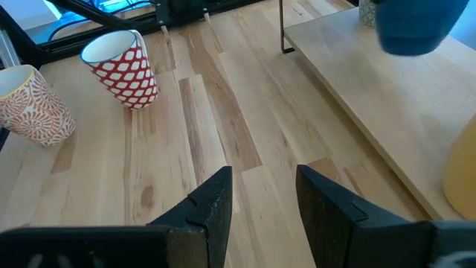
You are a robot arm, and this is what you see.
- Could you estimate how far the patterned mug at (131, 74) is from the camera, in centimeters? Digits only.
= 36.0
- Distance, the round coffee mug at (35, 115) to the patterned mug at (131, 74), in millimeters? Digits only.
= 148
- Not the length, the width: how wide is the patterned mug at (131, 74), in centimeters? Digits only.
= 7.9
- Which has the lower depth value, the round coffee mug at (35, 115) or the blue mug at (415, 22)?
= blue mug
